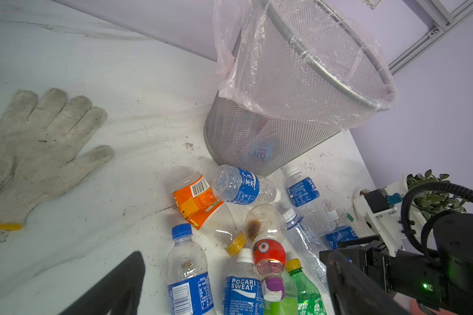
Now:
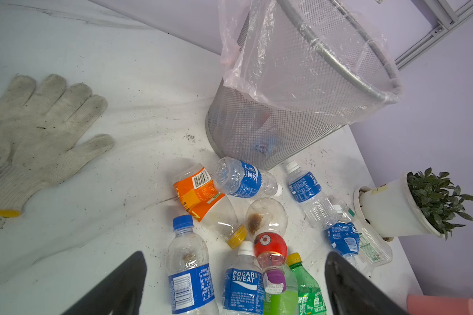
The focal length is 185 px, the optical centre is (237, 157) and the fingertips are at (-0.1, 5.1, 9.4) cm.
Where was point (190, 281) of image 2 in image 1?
[188, 290]
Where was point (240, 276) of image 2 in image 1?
[238, 284]
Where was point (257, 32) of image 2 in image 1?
[249, 44]
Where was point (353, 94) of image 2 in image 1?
[346, 102]
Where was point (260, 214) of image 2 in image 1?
[259, 220]
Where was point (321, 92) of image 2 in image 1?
[314, 101]
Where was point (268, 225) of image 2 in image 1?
[266, 232]
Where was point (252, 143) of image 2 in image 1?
[250, 149]
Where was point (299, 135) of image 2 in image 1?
[295, 142]
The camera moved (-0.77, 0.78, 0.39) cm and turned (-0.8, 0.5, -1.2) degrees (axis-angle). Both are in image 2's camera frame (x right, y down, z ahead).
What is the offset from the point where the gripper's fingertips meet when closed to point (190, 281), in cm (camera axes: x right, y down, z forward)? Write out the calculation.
Match in image 1: (188, 290)
Lens distortion: small
Corrected for the turn = (188, 290) rotated by (0.8, -0.5, 1.2) degrees = (184, 285)
Disparity in x = 184 - 190 = -6 px, too small to triangulate
Depth: about 23.8 cm
Right of the camera: about -6.1 cm
Down from the camera: about 15.0 cm
From the fingertips = (right, down, depth) - fingertips = (-6.1, 15.0, 23.8) - (-0.1, 5.1, 9.4) = (-6.0, 9.9, 14.4) cm
Between the fingers? no
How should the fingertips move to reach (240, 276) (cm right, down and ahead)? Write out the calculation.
Match in image 1: (238, 284)
Lens distortion: small
Corrected for the turn = (238, 284) rotated by (0.8, -0.5, 1.2) degrees = (234, 280)
Disparity in x = 234 - 240 = -6 px, too small to triangulate
Depth: about 27.3 cm
Right of the camera: about 0.4 cm
Down from the camera: about 16.5 cm
From the fingertips = (right, down, depth) - fingertips = (0.4, 16.5, 27.3) - (-0.1, 5.1, 9.4) = (0.5, 11.4, 17.9) cm
Between the fingers? no
